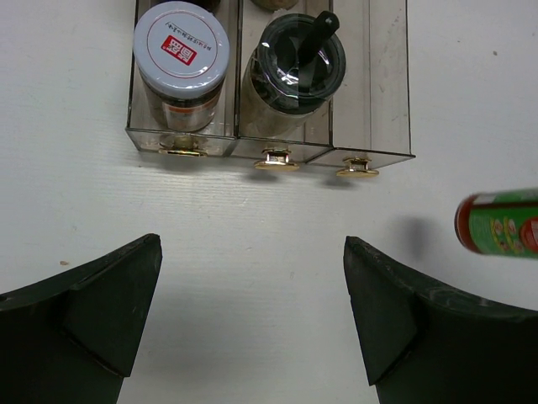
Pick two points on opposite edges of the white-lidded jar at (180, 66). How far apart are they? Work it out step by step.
Real span ~ 5.9 cm
Opposite edges: (142, 78), (230, 51)
Span in the image = sqrt((230 - 142)**2 + (78 - 51)**2) = 92 px
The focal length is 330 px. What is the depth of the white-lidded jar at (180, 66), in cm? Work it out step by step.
Distance from the camera = focal length * real span / span in the image = 330 * 5.9 / 92 = 21.2 cm
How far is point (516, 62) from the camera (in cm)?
41.4
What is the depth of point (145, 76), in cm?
20.8
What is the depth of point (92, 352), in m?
0.09
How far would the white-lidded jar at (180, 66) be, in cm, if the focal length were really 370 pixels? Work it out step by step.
Distance from the camera = focal length * real span / span in the image = 370 * 5.9 / 92 = 23.7 cm
